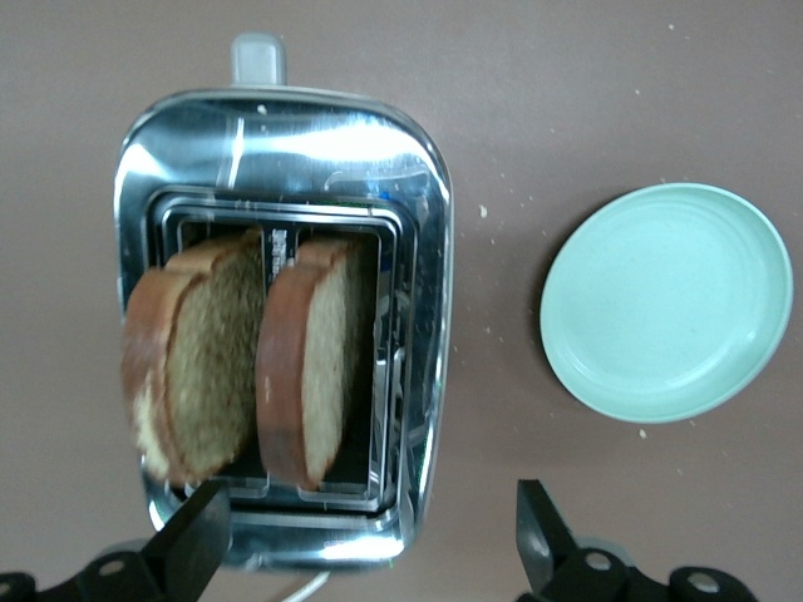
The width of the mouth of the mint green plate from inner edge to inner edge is 18.8cm.
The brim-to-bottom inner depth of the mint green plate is 1.7cm.
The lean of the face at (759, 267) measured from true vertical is 64 deg.
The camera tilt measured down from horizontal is 75 deg.
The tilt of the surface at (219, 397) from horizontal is 82 deg.
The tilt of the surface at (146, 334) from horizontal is 22 deg.
